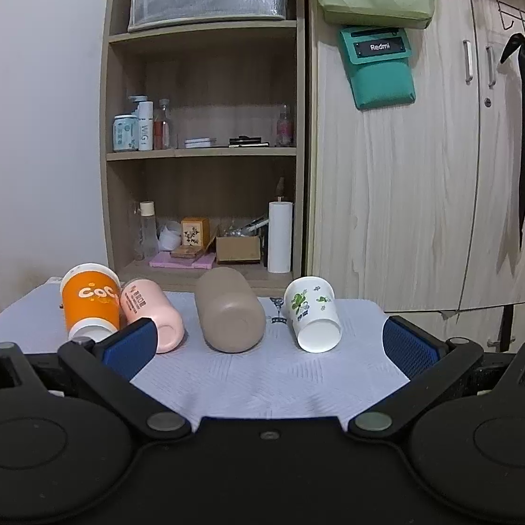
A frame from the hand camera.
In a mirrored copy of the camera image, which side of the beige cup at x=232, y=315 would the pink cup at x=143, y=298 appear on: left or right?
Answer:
right
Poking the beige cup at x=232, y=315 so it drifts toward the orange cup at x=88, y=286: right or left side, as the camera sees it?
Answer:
right
